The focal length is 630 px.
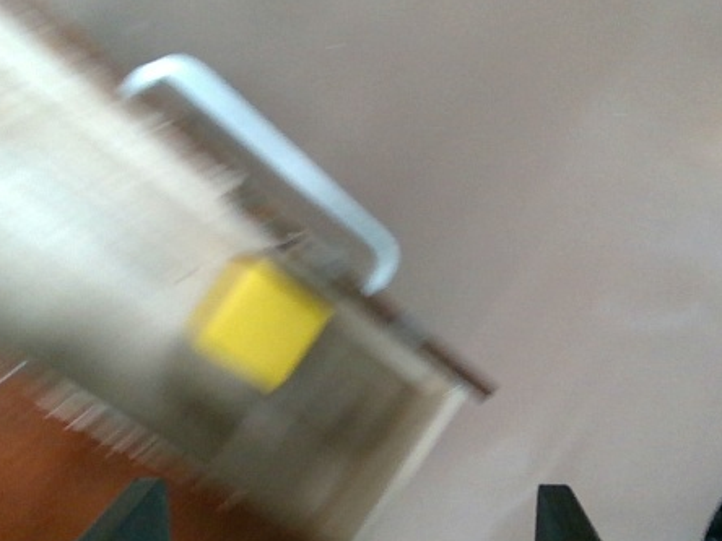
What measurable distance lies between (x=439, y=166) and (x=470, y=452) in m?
0.27

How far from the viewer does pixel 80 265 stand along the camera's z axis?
33.4cm

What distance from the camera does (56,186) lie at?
12.72 inches

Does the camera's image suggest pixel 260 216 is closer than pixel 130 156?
Yes

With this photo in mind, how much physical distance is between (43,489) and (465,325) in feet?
1.28

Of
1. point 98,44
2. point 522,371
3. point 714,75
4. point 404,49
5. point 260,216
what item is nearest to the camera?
point 260,216

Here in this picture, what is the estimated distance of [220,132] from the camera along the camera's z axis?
0.40 meters

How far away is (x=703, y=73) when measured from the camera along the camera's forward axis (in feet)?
2.12

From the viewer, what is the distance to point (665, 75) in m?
0.63

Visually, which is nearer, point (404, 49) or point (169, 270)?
point (169, 270)

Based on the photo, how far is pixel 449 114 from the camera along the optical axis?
1.772 feet

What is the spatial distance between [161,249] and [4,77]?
4.32 inches

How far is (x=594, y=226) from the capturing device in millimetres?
612

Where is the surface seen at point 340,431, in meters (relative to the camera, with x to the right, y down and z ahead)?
(-0.013, 0.107, 0.415)

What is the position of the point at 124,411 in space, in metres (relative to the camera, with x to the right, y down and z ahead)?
(-0.134, 0.080, 0.354)

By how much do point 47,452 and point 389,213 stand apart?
33.8cm

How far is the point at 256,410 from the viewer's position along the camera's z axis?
1.274 ft

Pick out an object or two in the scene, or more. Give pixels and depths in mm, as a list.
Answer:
- yellow block (259,327): 326 mm
